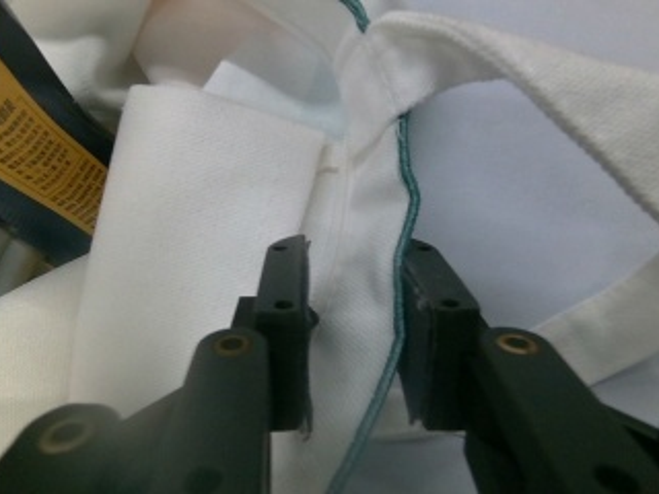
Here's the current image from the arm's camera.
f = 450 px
[INFO] depth reading for the teal-stitched hem @ (x=402, y=256): 10.2 cm
[INFO] Euclidean point (x=390, y=60)–the teal-stitched hem @ (x=402, y=256): 4.8 cm
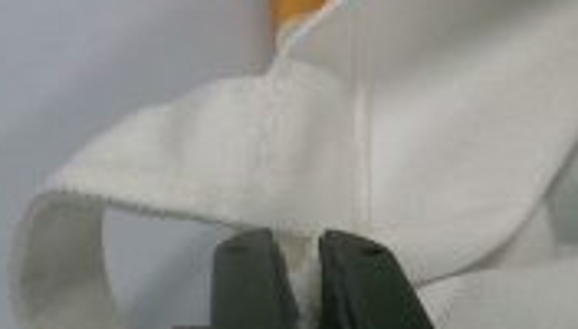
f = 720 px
[INFO] depth reading for the white fabric @ (x=389, y=149): 14.8 cm
[INFO] Euclidean point (x=208, y=258)–the white fabric @ (x=389, y=149): 5.7 cm
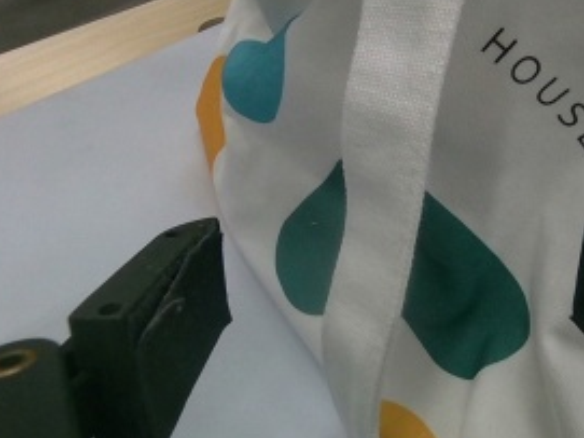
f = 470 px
[INFO] depth reading for the white strap @ (x=388, y=171): 10.3 cm
[INFO] Euclidean the white strap @ (x=388, y=171)–point (x=322, y=393): 14.0 cm
